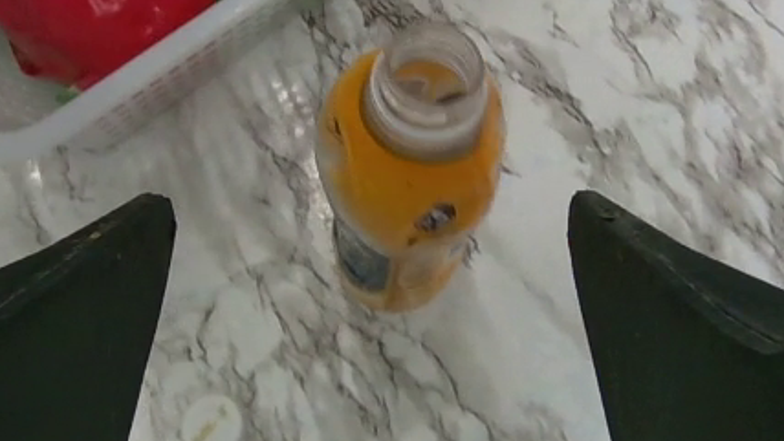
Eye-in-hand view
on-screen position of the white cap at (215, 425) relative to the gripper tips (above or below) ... below
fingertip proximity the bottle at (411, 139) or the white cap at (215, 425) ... bottle
